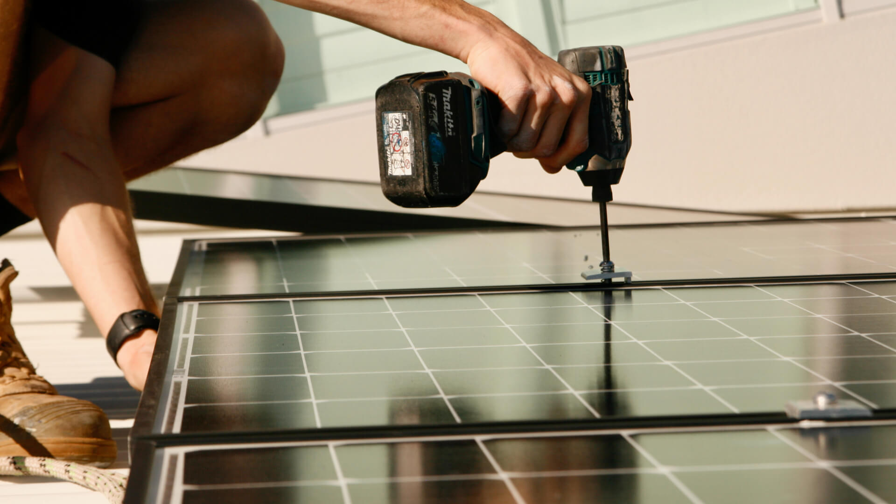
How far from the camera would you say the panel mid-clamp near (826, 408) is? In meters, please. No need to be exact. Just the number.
0.9

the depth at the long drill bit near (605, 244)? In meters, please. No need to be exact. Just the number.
1.4

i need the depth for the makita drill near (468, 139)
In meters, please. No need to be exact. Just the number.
1.2

